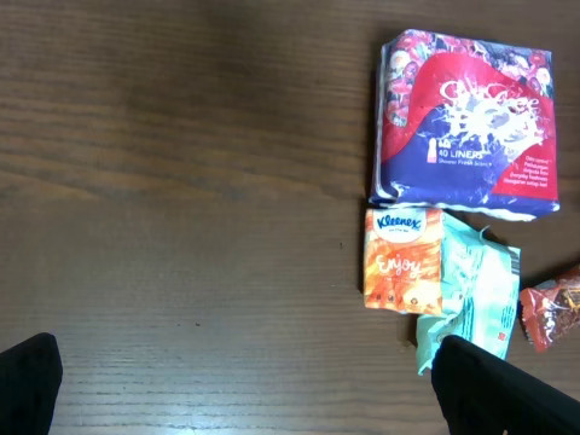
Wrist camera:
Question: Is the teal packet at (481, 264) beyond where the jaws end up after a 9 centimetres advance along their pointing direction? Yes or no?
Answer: Yes.

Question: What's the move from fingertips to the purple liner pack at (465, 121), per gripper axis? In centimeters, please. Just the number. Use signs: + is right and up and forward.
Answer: [+15, +2, +20]

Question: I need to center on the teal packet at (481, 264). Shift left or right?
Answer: right

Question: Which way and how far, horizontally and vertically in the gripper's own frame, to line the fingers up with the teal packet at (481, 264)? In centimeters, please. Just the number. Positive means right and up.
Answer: [+17, -8]

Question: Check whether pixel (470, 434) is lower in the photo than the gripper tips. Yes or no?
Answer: Yes.

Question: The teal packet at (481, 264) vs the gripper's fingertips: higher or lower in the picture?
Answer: Higher.

